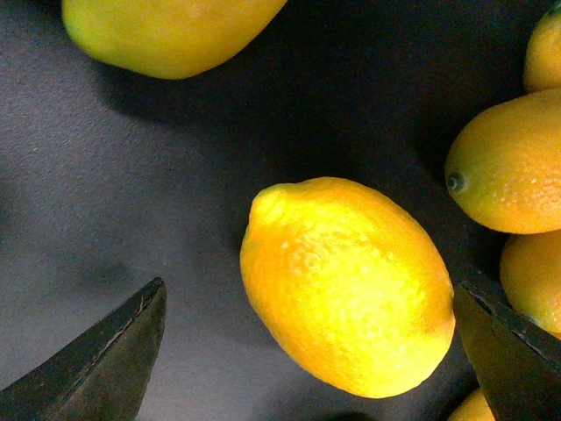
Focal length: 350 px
Operator: Gripper's leading side when heading for the longer yellow-orange fruits, camera view: left or right?
Robot: right
Operator: Seen through the back of a slide of this image, which side holds the longer yellow-orange fruits, left or right?
Robot: left
